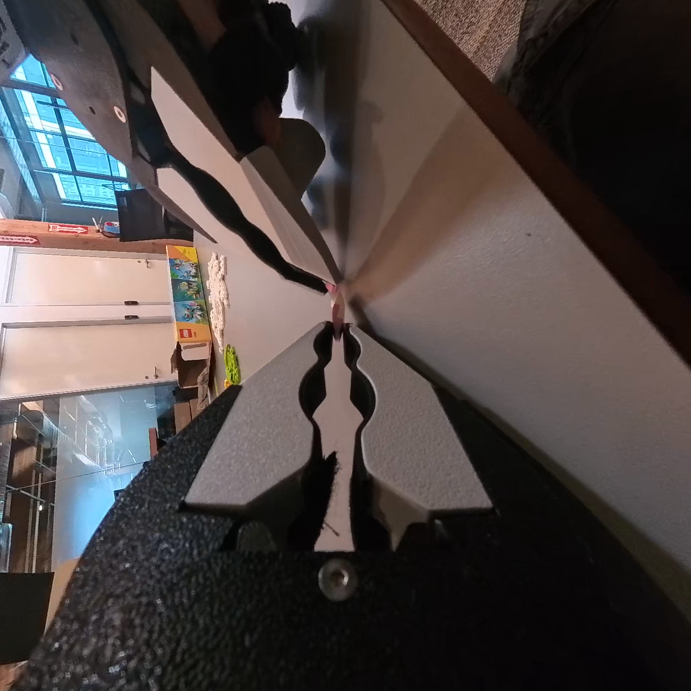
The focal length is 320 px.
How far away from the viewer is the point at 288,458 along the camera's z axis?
0.235 feet

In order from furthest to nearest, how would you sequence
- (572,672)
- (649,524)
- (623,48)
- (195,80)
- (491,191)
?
(623,48) > (195,80) > (491,191) > (649,524) > (572,672)

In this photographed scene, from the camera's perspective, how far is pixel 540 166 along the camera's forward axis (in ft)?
0.27

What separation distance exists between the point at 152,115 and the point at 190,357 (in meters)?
0.52

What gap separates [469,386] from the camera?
99mm

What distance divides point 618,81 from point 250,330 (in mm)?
309

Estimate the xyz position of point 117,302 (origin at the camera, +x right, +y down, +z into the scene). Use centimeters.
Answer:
(-314.7, -57.0, 426.0)

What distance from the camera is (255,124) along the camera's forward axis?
0.13 m

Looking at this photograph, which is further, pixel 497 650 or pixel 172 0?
pixel 172 0

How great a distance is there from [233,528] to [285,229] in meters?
0.12

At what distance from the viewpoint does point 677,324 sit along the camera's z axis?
6.3 cm

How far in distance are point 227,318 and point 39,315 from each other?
4.85m

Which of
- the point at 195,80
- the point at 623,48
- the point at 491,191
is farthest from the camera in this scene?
the point at 623,48

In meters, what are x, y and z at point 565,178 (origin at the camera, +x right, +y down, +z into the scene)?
(0.053, -0.040, 0.082)

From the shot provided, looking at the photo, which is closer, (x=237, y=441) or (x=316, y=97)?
(x=237, y=441)

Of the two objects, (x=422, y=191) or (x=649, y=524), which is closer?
(x=649, y=524)

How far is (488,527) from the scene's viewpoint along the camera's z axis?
60 millimetres

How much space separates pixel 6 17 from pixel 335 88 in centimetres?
13.2

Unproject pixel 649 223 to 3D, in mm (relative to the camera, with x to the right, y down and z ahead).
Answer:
(141, -56, 156)

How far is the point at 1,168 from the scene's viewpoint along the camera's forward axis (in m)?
3.96

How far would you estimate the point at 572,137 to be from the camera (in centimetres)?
18.2

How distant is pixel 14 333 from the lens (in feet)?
11.64

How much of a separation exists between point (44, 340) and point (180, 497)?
504.5cm
